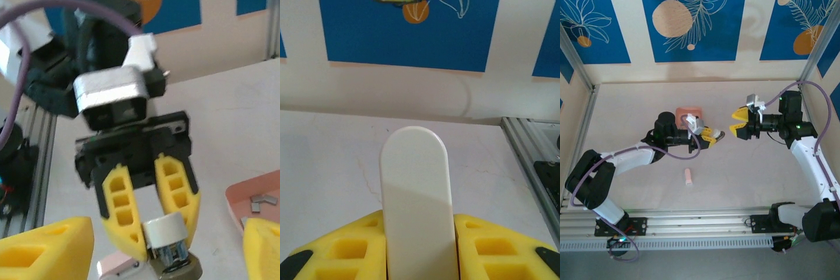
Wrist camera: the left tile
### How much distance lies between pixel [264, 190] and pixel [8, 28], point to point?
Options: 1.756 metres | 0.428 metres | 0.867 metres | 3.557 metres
0.428 metres

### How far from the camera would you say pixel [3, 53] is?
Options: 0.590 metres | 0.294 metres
0.294 metres

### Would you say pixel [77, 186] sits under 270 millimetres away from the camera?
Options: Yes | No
No

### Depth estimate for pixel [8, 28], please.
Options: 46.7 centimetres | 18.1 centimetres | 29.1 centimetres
29.1 centimetres

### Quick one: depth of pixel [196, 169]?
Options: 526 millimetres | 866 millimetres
526 millimetres

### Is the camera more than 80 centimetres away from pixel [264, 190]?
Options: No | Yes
No

